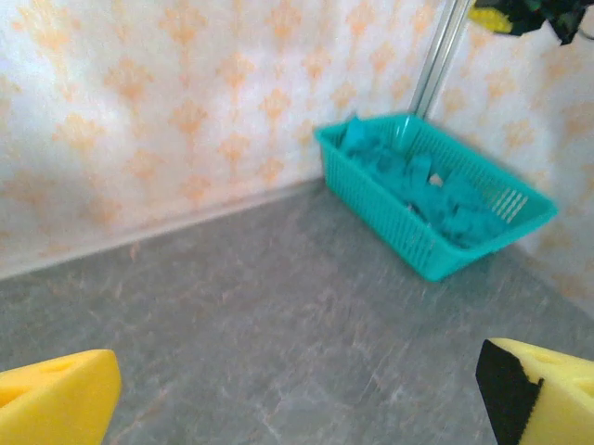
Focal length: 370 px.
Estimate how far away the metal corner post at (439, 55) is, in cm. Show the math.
Actual size ≈ 4.6 cm
Opposite edges: (428, 51), (451, 60)
Size in pixels = sqrt((451 - 428)^2 + (60 - 51)^2) = 25 px
Distance = focal length * actual size / size in pixels = 370 * 4.6 / 25 = 68.1 cm
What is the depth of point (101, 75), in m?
0.427
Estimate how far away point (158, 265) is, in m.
0.516
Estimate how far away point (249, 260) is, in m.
0.545
